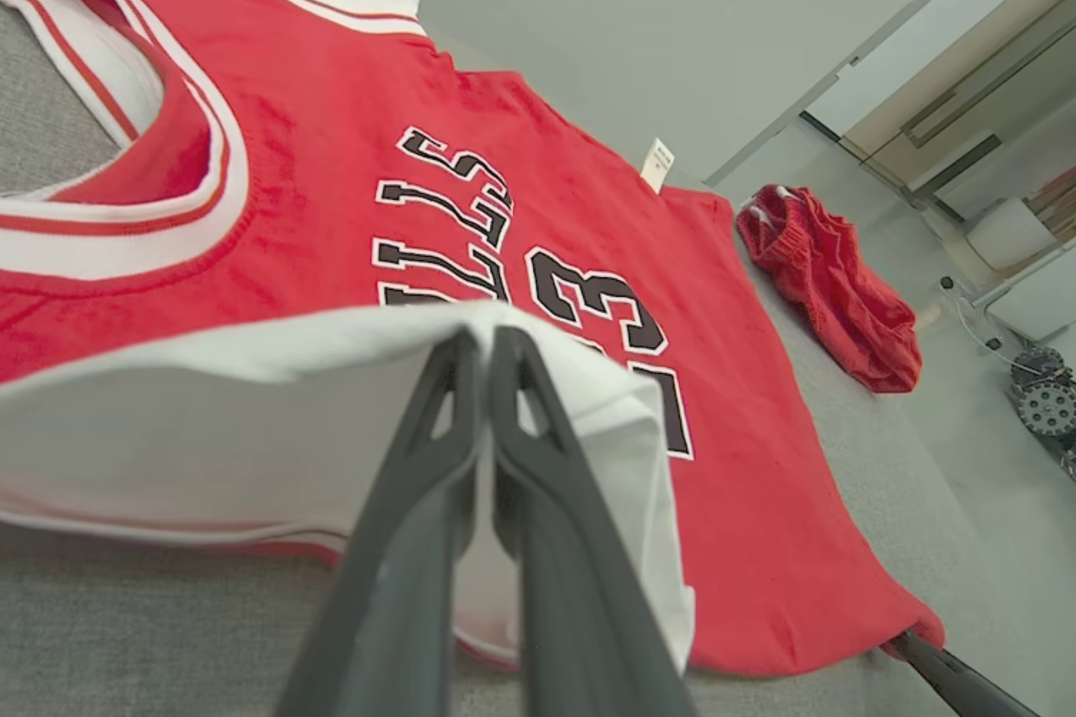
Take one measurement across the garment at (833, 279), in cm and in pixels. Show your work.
Actual span ≈ 18.0 cm
Endpoints: (760, 192), (917, 381)
Span in pixels = √((917 - 760)² + (381 - 192)²) = 246 px
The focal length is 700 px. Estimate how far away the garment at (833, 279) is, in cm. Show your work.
Distance from the camera = focal length · actual span / span in pixels = 700 · 18.0 / 246 = 51.2 cm
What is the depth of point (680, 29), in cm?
82.8
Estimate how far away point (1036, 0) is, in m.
3.266
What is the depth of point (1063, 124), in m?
3.764
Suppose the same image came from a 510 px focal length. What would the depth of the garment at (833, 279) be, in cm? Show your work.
Distance from the camera = focal length · actual span / span in pixels = 510 · 18.0 / 246 = 37.3 cm
